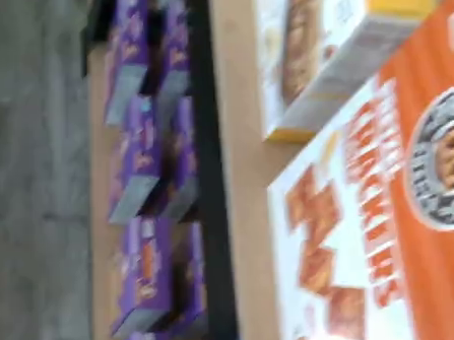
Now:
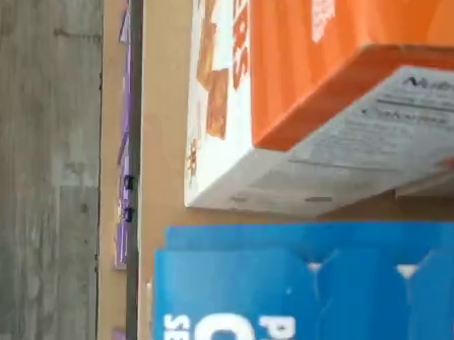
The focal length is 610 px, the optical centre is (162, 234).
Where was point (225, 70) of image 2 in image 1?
[358, 290]
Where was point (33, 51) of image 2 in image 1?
[23, 234]
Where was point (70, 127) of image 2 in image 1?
[59, 303]
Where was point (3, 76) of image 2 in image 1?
out of view
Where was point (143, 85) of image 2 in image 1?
[239, 289]
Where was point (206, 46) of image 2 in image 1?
[316, 263]
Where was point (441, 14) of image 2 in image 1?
out of view
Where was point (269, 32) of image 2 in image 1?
[436, 275]
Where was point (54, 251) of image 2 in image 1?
out of view
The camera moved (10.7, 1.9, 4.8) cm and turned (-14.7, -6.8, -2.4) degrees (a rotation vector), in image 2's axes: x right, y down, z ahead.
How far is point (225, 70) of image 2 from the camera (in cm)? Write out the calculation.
In image 1: (358, 290)
Lens distortion: small
With the camera's turn undone = (358, 290) rotated by (14.7, 6.8, 2.4) degrees = (444, 141)
Shift in x = 444 - 225 = 219 px
Pixels from centre = 444 - 162 = 282 px
Depth = (focal length * move right - pixels from centre * move ahead) / shift = (610 * 10.7 - 282 * 4.8) / 219 = (6527 - 1353.6) / 219 = 5173.4 / 219 = 23.6 cm
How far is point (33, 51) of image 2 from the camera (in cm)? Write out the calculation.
In image 1: (23, 234)
Lens distortion: small
With the camera's turn undone = (23, 234) rotated by (14.7, 6.8, 2.4) degrees = (98, 71)
Shift in x = 98 - 33 = 65 px
Pixels from centre = 98 - 162 = -64 px
Depth = (focal length * move right - pixels from centre * move ahead) / shift = (610 * 10.7 - (-64) * 4.8) / 65 = (6527 - (-307.2)) / 65 = 6834.2 / 65 = 105.1 cm
